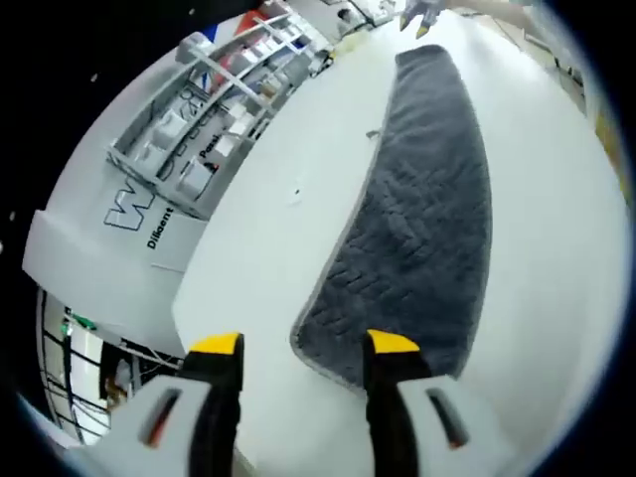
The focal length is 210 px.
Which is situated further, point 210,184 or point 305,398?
point 210,184

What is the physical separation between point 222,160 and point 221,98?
1.131 metres

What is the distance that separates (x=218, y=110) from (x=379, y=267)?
290.7 centimetres

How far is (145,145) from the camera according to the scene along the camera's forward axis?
1417mm

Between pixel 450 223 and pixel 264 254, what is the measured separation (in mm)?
332

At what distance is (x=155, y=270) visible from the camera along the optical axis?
1797 millimetres

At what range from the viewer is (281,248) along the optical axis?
37.7 centimetres

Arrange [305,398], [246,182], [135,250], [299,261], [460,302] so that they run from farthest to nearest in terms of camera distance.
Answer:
[135,250] > [246,182] > [299,261] > [305,398] > [460,302]

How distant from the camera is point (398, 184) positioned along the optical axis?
23.7cm

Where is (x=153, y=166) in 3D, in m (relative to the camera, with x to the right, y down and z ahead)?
(-1.643, -0.731, 1.587)

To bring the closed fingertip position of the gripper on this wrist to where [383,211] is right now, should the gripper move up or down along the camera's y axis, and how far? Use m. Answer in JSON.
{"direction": "up", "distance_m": 0.082}

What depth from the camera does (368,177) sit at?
27.7 cm

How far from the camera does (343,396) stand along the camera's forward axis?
0.577 feet

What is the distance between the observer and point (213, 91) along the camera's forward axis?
86.22 inches

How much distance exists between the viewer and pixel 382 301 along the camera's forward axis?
192 millimetres

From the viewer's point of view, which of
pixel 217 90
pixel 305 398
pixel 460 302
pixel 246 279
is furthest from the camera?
pixel 217 90

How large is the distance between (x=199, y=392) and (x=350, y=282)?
195 mm

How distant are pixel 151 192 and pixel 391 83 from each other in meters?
2.417

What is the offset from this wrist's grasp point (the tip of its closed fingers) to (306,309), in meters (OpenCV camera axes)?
(-0.005, 0.032, 0.105)

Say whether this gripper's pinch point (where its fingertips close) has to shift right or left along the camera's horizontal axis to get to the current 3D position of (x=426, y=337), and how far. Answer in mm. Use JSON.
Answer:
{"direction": "right", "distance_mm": 100}

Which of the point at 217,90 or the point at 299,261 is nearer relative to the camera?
the point at 299,261

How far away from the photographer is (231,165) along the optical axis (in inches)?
81.90

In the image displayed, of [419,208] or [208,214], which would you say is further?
[208,214]

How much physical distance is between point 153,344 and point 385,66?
301.3cm

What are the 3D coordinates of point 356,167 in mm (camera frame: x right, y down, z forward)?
(75, -122, 345)

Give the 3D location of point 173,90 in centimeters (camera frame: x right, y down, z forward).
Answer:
(-173.5, -181.7, 165.1)

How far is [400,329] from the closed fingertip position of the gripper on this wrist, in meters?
0.098
